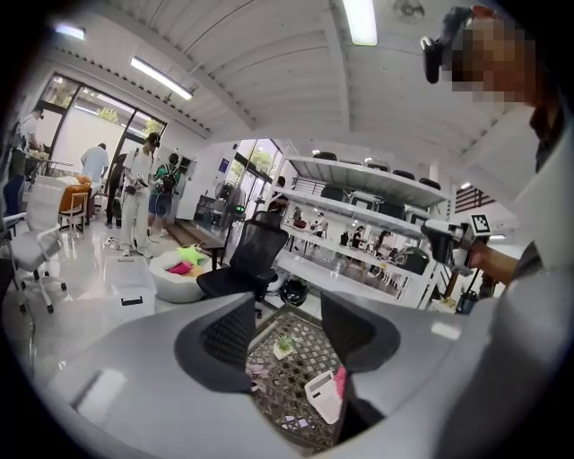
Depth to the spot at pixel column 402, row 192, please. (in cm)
Around 125.7 cm.

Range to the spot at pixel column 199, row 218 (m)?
Looks like 3.653 m.

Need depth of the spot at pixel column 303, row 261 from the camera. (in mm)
1816 mm or so.

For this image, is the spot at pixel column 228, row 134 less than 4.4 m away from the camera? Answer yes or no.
Yes.

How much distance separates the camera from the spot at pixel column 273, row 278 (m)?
Approximately 1.582 m.

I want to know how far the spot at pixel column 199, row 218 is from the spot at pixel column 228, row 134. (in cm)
roughly 254.2 cm

